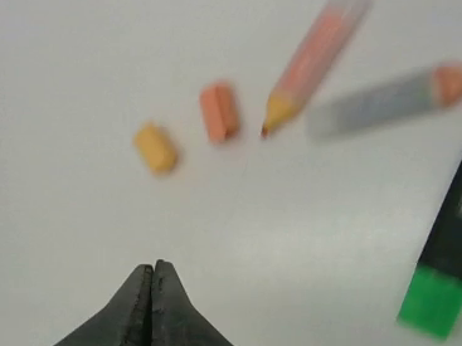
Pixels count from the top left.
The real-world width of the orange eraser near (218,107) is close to 2.3 cm.
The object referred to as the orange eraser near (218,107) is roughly 4.2 cm long.
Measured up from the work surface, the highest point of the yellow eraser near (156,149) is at 1.6 cm.
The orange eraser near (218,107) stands 1.6 cm high.
